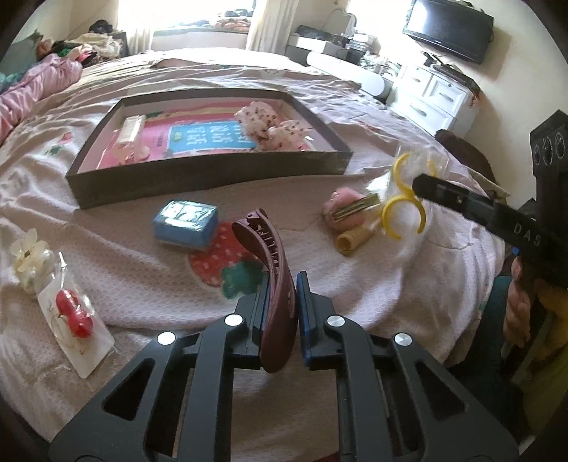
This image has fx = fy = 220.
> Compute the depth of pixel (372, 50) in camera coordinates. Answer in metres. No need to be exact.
1.48 metres.
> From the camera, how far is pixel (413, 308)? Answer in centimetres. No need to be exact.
14 centimetres.
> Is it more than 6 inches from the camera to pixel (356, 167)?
Yes.
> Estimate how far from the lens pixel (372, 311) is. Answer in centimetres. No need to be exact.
13 centimetres.
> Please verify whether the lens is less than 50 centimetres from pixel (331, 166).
Yes.
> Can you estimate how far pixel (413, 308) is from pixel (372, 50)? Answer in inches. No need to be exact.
93 inches.
